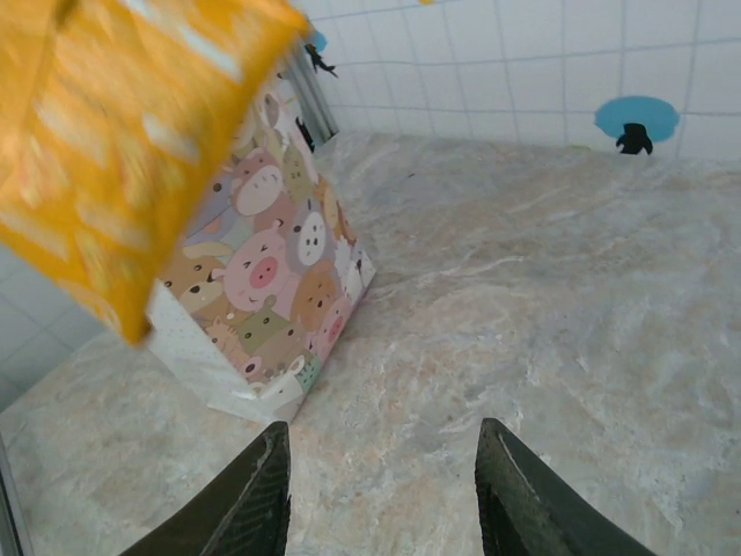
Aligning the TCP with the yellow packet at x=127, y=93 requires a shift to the left.
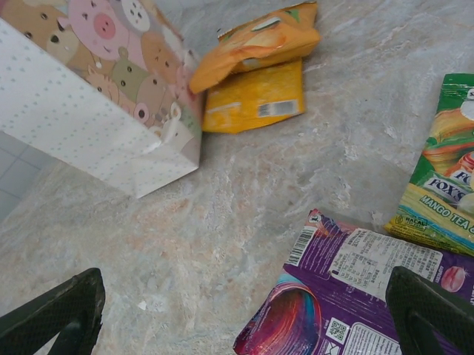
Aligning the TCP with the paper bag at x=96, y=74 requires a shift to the left.
